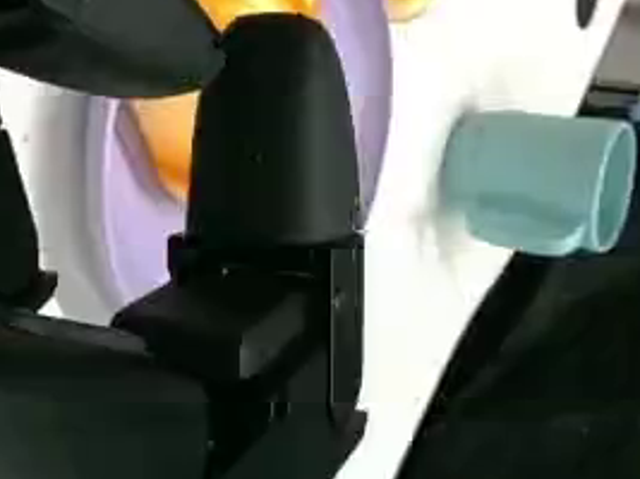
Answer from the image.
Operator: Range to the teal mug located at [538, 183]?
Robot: 52.8 centimetres.
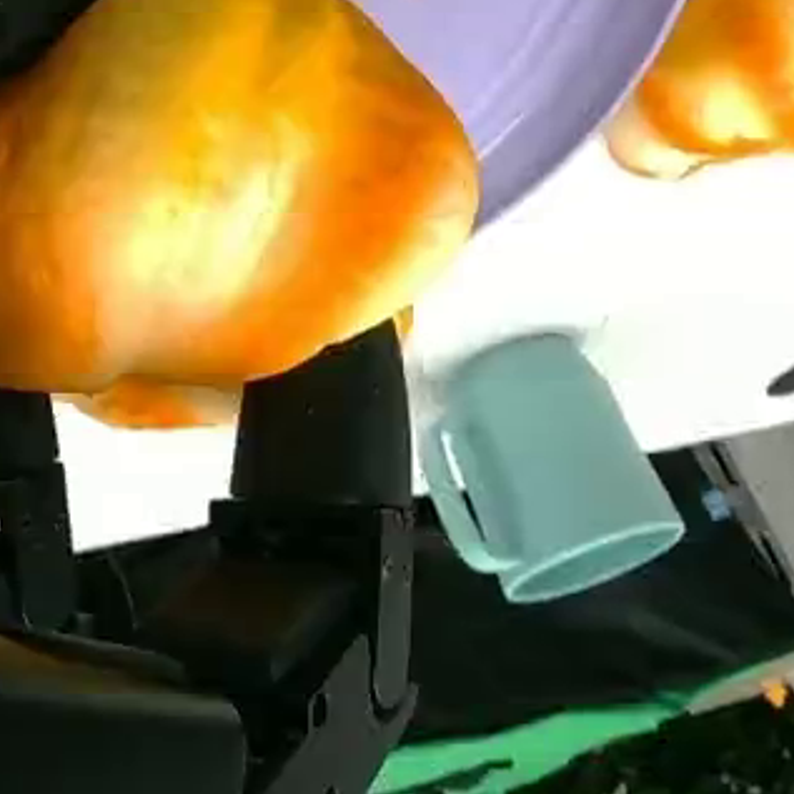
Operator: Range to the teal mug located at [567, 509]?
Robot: 37.8 centimetres.
